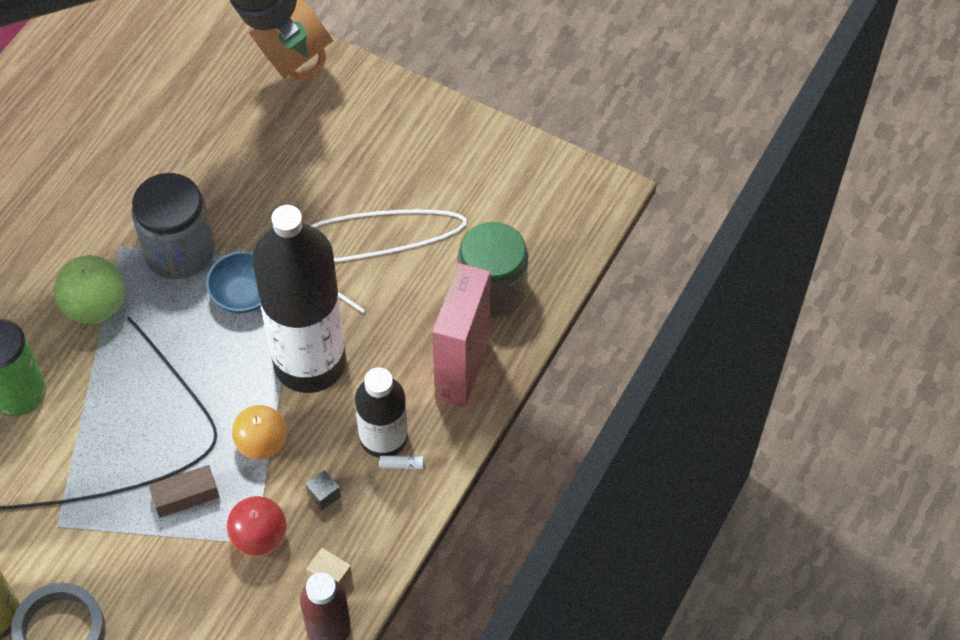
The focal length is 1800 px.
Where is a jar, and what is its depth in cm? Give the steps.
Location: (172, 226)
Edge pixels: (158, 174), (187, 277)
Size in the image = √((187 − 158)² + (277 − 174)²) = 107 px
True size ≈ 13.3 cm
Depth = focal length × true size ÷ size in the image = 1800 × 13.3 ÷ 107 = 223.7 cm
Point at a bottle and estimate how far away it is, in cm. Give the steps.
Location: (325, 609)
Edge pixels: (302, 610), (347, 603)
Size in the image = √((347 − 302)² + (610 − 603)²) = 46 px
True size ≈ 4.8 cm
Depth = focal length × true size ÷ size in the image = 1800 × 4.8 ÷ 46 = 187.8 cm
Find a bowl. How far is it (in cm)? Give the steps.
Location: (234, 283)
Edge pixels: (227, 254), (236, 312)
Size in the image = √((236 − 227)² + (312 − 254)²) = 59 px
True size ≈ 7.3 cm
Depth = focal length × true size ÷ size in the image = 1800 × 7.3 ÷ 59 = 222.7 cm
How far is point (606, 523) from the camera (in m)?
1.579
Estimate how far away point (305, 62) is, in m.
2.287
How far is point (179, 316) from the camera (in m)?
2.185
